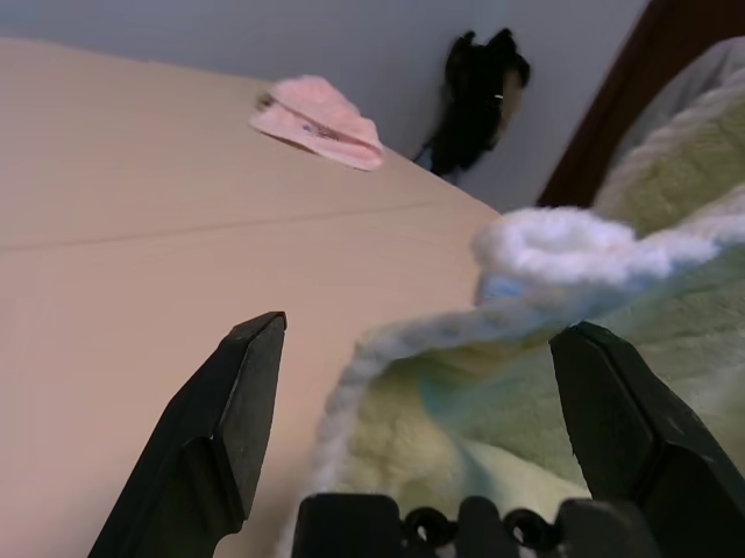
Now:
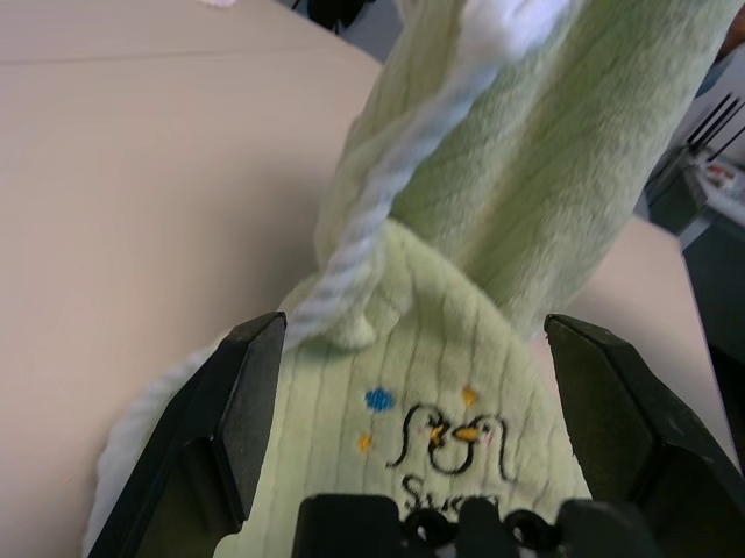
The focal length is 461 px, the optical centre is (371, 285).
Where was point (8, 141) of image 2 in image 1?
[221, 288]
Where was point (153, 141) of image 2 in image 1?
[322, 289]
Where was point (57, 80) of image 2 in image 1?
[256, 237]
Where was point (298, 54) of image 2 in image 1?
[438, 207]
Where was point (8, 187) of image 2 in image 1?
[219, 328]
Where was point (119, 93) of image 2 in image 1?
[298, 246]
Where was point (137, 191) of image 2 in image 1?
[309, 335]
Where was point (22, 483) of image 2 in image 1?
out of view
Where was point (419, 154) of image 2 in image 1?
hidden
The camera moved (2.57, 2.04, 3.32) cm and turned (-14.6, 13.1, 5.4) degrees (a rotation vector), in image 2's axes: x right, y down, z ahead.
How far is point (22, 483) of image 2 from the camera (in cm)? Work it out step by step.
In image 1: out of view, so can't triangulate
Depth ≈ 15.6 cm
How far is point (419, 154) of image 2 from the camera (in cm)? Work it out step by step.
In image 1: hidden, so can't triangulate
Depth ≈ 14.7 cm
